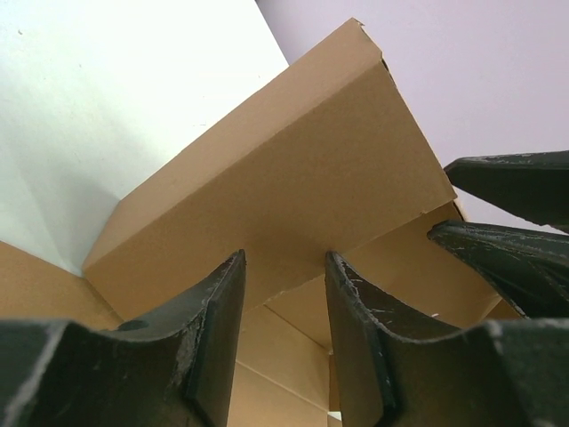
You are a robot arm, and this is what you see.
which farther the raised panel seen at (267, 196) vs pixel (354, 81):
The raised panel seen at (267, 196).
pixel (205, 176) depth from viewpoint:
15.6 centimeters.
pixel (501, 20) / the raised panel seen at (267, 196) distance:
66.3 centimeters.
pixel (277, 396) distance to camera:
28.3 centimeters.
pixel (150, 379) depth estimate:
5.3 centimeters.
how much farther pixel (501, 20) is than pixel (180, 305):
50.2 centimeters.
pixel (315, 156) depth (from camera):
14.0 centimeters.
